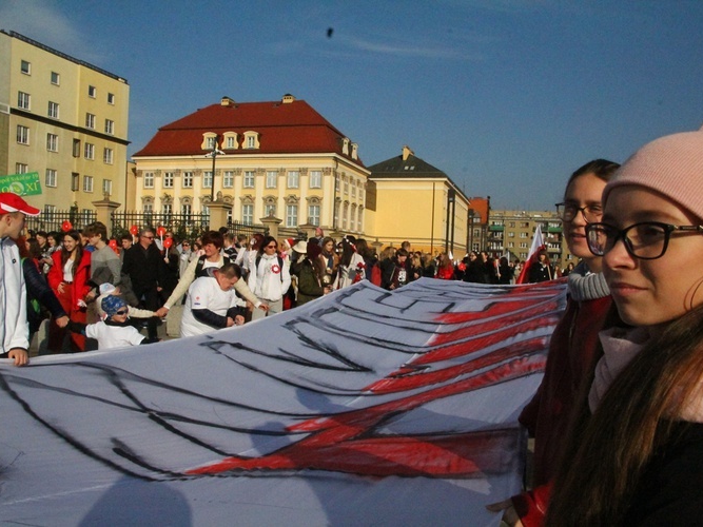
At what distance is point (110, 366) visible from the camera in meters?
4.52

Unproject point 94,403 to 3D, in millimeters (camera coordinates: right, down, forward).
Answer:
(-1414, 767, 3927)

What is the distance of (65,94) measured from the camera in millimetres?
56045

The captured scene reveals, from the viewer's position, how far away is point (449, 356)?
5.90 m

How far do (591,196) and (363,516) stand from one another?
4.63 ft

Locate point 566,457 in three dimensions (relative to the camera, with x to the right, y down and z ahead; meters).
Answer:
(0.38, 0.35, 1.28)

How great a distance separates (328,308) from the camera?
756 cm

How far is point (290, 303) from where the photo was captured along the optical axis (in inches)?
464

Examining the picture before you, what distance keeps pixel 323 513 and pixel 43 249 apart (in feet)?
40.2

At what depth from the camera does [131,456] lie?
11.0 ft

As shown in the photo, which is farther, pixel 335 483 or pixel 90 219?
pixel 90 219

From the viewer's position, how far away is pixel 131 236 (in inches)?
542

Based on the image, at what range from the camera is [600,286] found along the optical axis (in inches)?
81.1

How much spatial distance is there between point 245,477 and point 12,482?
951 millimetres

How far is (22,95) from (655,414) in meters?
58.1

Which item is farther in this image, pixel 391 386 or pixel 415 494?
pixel 391 386

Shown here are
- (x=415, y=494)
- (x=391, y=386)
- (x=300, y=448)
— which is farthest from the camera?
(x=391, y=386)

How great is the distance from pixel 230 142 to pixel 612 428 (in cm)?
6856

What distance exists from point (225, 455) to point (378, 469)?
851 mm

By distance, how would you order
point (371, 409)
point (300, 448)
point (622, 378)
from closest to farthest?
point (622, 378) → point (300, 448) → point (371, 409)

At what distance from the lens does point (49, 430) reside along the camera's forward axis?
3.50 m

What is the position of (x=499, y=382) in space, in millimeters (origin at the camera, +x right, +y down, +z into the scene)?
(936, 752, 4536)

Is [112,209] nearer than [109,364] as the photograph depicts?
No
